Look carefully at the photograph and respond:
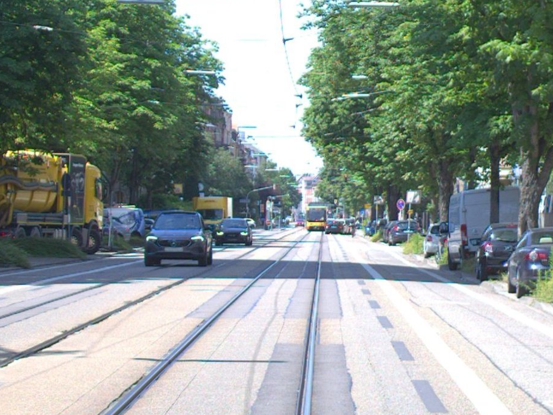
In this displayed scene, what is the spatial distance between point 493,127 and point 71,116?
72.5ft

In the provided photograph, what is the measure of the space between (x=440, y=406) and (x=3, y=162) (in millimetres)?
58175

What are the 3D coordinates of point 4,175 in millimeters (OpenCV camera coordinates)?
(-9578, -1110, 73680)

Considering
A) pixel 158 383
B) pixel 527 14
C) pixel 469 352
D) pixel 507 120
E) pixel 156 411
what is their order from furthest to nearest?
pixel 507 120, pixel 527 14, pixel 469 352, pixel 158 383, pixel 156 411

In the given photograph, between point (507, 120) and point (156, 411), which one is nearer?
point (156, 411)

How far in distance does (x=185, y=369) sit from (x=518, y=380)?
3264 millimetres

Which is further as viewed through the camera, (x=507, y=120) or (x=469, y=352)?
(x=507, y=120)

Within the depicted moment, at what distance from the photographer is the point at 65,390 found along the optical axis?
1785cm

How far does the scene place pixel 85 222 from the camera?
78986 mm

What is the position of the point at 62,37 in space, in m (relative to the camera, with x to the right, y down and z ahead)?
(-7.22, -5.71, 70.54)

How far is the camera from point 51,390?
702 inches

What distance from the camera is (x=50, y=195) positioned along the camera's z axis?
76346 mm

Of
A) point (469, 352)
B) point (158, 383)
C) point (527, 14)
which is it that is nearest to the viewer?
point (158, 383)

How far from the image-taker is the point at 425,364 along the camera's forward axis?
21392 mm

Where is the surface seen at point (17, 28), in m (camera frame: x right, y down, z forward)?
(-8.68, -5.93, 69.97)

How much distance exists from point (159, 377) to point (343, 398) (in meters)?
2.69

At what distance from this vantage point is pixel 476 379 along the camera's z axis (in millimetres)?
19698

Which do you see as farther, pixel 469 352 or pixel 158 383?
pixel 469 352

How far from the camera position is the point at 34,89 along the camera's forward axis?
6899 cm

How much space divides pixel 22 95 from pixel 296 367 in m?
49.0

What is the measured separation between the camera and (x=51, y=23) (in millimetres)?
69753

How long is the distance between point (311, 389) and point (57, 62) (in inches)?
2122

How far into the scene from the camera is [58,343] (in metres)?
24.4
